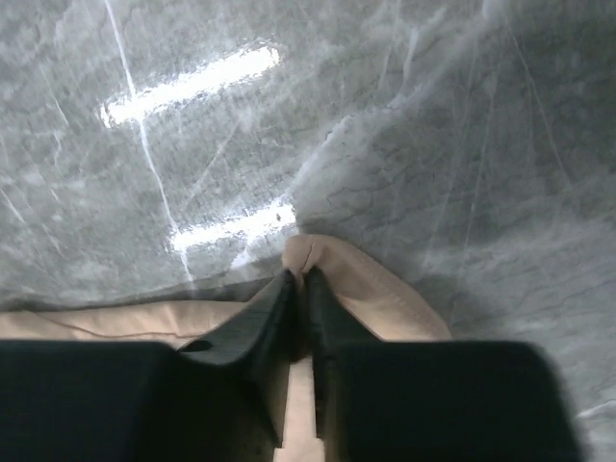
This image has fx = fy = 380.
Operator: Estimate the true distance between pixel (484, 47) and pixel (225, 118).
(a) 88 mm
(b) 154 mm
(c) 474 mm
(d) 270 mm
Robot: (a)
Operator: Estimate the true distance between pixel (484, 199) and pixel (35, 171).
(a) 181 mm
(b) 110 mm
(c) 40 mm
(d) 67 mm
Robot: (a)
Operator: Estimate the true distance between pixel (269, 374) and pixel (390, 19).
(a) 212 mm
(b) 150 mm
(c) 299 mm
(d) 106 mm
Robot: (d)
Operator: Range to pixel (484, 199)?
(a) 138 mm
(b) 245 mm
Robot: (a)
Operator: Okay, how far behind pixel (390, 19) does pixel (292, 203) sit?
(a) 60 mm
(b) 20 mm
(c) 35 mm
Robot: (c)
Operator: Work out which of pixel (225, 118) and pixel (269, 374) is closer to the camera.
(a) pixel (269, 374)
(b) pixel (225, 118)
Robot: (a)
